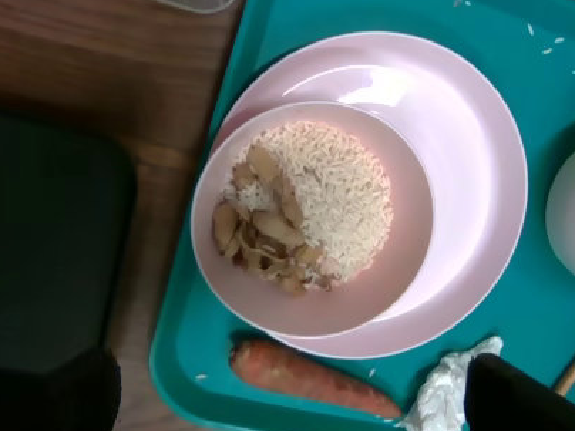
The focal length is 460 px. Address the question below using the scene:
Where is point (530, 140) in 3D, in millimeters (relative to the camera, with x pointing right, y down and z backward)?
(150, -47, -281)

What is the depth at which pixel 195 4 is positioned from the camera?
0.240 m

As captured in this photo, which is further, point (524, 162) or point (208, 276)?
point (524, 162)

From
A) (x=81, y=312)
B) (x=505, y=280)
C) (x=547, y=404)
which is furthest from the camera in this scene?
(x=505, y=280)

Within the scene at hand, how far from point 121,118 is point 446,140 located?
0.185m

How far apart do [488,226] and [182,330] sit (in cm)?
19.8

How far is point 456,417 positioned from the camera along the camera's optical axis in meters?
0.297

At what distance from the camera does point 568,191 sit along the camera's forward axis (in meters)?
0.260

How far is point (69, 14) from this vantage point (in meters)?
0.237

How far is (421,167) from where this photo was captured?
0.762ft

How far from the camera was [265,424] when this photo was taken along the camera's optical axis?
0.295 meters

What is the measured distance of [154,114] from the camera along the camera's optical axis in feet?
0.833

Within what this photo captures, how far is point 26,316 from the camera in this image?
26.6 cm

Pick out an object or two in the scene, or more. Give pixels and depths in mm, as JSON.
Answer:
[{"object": "pink plate", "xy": [463, 135], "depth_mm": 270}]

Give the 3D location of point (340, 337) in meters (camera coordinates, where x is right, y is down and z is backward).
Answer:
(0.033, 0.074, -0.282)

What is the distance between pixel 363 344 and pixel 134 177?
0.167 meters

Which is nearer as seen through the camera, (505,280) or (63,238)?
(63,238)

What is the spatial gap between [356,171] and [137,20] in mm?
141
